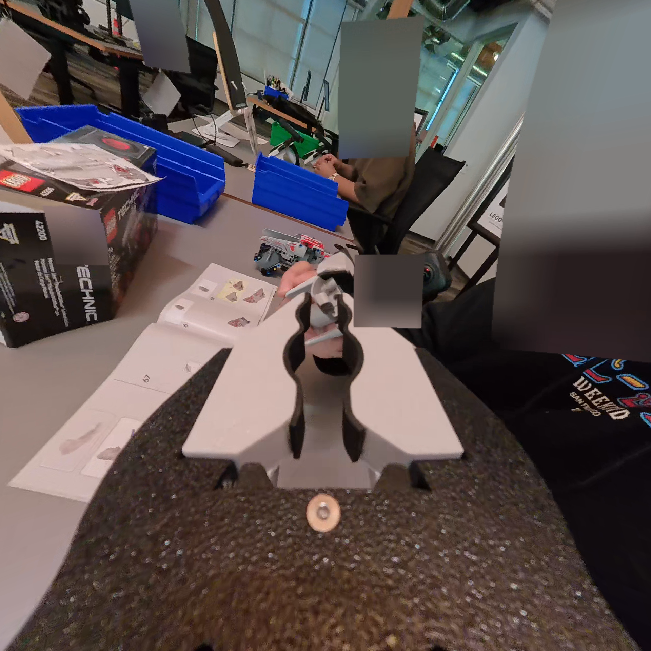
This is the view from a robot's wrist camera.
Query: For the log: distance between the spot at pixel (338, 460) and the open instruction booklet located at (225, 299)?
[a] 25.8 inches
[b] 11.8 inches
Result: b
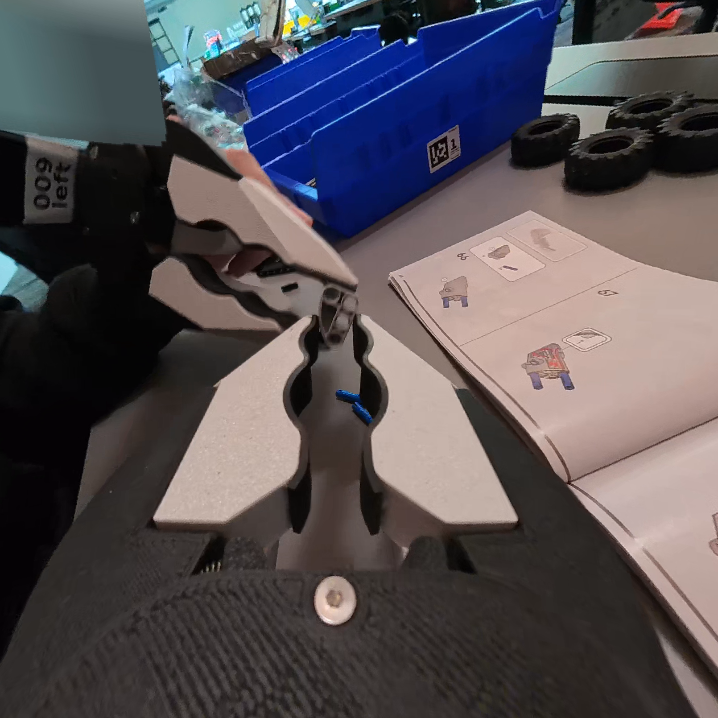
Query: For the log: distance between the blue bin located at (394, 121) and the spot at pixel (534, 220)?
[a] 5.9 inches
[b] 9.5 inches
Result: a
